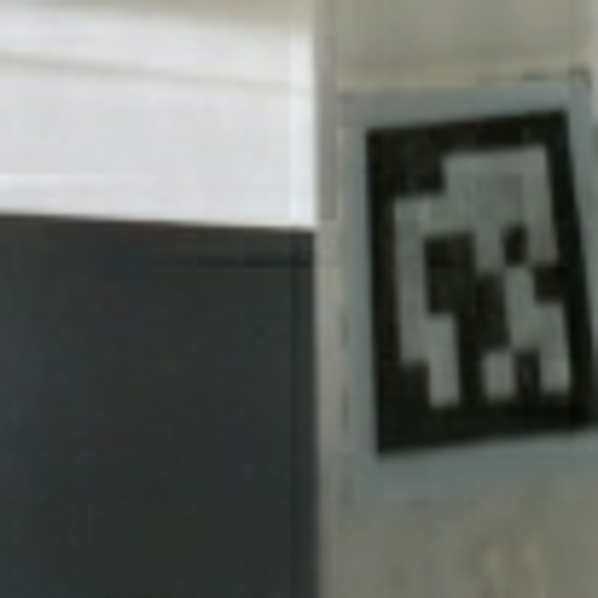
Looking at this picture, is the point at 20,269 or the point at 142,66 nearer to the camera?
the point at 142,66

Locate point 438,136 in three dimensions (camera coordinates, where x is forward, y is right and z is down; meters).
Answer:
(0.078, 0.012, -0.008)

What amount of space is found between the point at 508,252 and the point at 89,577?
0.770 ft

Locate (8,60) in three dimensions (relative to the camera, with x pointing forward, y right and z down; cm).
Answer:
(14.6, -4.3, -2.0)

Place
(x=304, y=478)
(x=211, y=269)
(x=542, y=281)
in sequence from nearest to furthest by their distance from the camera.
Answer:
(x=542, y=281), (x=211, y=269), (x=304, y=478)

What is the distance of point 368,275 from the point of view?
0.076 m

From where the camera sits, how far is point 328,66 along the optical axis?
87 millimetres

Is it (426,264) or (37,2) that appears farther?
(37,2)

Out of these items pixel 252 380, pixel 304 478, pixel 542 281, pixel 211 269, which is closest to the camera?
pixel 542 281

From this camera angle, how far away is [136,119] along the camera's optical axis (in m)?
0.150

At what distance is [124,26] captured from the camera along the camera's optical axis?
0.464 ft

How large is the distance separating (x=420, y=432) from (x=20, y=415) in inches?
7.49

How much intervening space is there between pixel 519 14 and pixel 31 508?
212 mm

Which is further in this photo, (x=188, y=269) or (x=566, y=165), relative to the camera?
(x=188, y=269)

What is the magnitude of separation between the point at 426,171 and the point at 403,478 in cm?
1.6

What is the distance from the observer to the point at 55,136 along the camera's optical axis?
0.153 m

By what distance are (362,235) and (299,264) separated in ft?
0.438

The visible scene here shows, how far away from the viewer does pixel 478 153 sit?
0.077 meters

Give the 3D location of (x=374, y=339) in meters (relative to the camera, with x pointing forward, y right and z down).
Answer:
(0.074, 0.006, 0.002)

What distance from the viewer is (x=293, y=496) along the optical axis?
26.5cm

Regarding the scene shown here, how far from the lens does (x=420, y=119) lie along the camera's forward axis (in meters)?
0.079

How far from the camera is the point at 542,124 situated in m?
0.077

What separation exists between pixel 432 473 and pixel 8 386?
0.187m
